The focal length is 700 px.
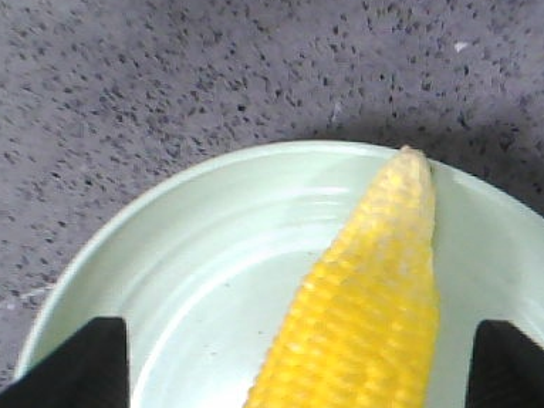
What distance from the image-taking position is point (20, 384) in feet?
0.307

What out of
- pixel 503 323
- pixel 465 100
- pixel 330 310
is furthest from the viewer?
pixel 465 100

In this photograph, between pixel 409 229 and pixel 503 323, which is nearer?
pixel 503 323

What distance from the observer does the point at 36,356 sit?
8.43 inches

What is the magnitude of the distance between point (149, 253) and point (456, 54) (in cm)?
10.9

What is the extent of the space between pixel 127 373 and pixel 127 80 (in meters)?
0.148

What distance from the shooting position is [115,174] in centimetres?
23.5

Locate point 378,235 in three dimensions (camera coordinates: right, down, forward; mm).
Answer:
(24, 7, 159)

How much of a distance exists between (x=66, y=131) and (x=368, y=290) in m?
0.134

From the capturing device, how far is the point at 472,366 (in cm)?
11.1

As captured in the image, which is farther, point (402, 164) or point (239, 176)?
point (239, 176)

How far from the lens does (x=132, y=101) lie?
236 millimetres

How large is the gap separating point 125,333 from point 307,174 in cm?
9.7

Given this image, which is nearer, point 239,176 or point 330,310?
point 330,310

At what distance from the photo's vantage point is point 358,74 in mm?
212

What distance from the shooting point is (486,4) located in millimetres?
202

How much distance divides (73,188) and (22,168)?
0.85 inches

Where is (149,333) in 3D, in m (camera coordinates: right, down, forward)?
(-0.037, 0.039, 0.216)

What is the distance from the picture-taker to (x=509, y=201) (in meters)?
0.170

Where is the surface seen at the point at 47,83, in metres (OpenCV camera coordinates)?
(-0.077, -0.042, 0.247)

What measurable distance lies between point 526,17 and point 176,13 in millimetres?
111

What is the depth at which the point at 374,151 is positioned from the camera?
0.606 ft

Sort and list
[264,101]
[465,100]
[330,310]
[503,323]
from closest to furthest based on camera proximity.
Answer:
[503,323], [330,310], [465,100], [264,101]
